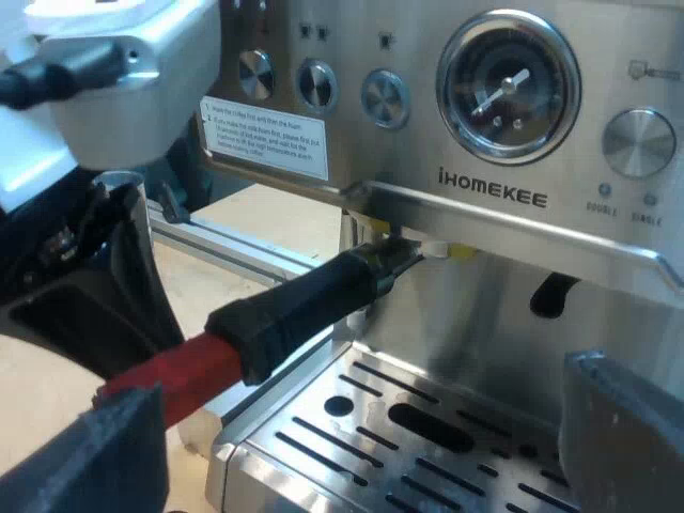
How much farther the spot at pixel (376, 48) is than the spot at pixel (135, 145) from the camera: 4.6 centimetres.
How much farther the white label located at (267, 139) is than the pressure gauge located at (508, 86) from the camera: 7.0 centimetres.
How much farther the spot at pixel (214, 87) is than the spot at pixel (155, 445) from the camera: 18.1 centimetres.
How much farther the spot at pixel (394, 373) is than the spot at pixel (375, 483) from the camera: 7.7 centimetres.
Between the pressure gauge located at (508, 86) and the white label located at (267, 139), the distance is 10.9 centimetres.
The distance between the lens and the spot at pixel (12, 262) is 18.3 centimetres.
